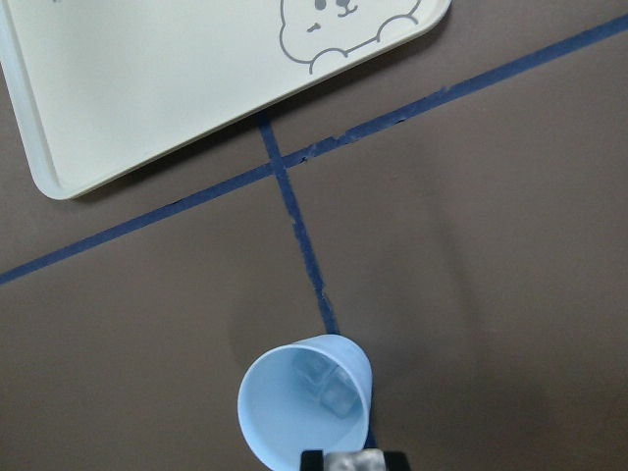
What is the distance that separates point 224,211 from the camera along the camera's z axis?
0.36 m

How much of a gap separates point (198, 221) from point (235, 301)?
0.235 feet

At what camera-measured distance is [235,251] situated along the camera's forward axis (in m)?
0.36

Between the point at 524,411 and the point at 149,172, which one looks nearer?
the point at 524,411

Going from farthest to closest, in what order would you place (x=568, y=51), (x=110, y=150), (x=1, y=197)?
(x=1, y=197) > (x=110, y=150) > (x=568, y=51)

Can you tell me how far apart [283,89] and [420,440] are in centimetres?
27.4

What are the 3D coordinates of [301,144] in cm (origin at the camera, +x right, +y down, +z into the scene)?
(-1.0, -6.8, 34.6)

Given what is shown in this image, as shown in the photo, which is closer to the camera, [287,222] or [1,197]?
[287,222]

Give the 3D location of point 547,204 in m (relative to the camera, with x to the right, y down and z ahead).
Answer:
(0.154, -0.020, 0.300)

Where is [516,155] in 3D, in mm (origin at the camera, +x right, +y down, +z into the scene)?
(136, -53, 306)

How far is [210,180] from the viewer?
365mm

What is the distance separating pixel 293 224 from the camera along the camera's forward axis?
346mm

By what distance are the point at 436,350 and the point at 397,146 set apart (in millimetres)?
147

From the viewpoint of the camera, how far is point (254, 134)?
0.36 metres

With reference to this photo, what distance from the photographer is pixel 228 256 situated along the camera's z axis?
360 millimetres

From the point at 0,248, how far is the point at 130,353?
0.17 meters

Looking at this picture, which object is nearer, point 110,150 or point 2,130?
point 110,150

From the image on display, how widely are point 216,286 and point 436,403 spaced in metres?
0.19

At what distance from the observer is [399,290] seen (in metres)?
0.32

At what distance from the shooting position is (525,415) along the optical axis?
301mm

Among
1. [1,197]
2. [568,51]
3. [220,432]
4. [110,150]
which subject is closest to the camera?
[568,51]

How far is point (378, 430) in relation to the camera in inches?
12.86

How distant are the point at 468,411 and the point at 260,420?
14.2cm
